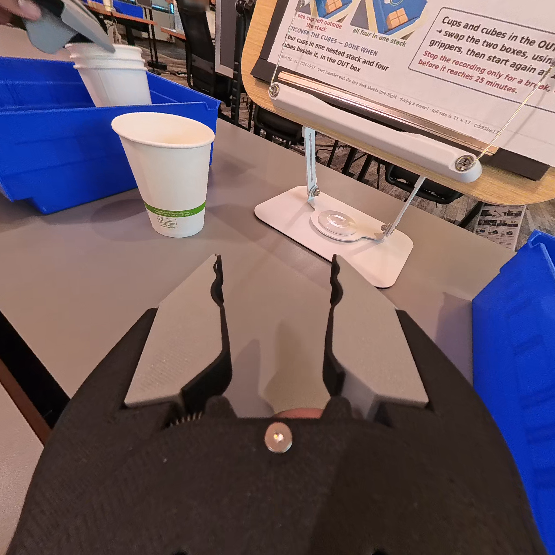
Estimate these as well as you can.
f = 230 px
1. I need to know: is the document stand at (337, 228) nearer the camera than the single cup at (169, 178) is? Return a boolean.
False
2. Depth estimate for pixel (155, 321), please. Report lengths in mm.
84 mm.
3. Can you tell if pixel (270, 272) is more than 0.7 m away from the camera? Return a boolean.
False
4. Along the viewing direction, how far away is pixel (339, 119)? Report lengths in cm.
21 cm.
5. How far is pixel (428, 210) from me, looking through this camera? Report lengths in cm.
245 cm.
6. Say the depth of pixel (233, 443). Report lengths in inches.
2 in.
